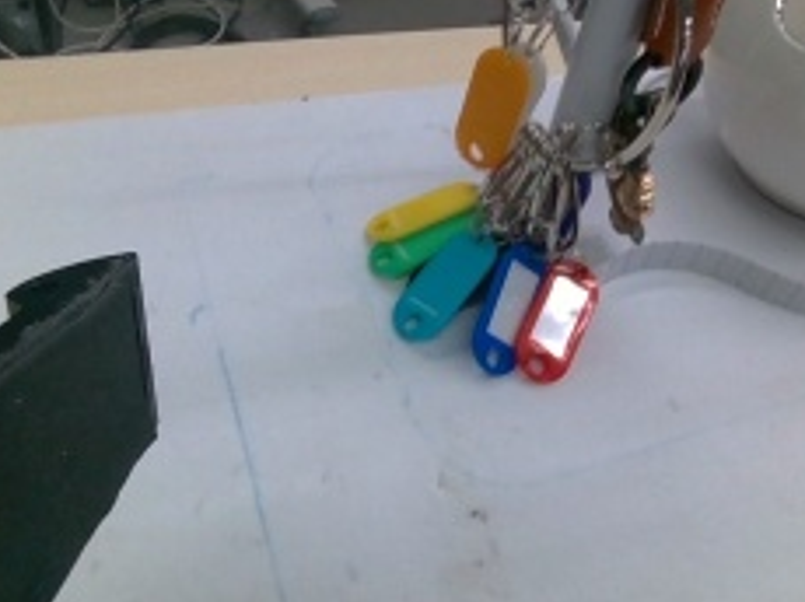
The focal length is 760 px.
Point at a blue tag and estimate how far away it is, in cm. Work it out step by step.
Location: (446, 281)
Opposite edges: (398, 331), (489, 240)
Size in the image = sqrt((489 - 398)^2 + (331 - 240)^2) = 129 px
True size ≈ 4.7 cm
Depth = focal length * true size / size in the image = 760 * 4.7 / 129 = 27.7 cm
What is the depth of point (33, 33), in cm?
137.8
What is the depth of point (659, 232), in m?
0.31
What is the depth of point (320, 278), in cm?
28.4
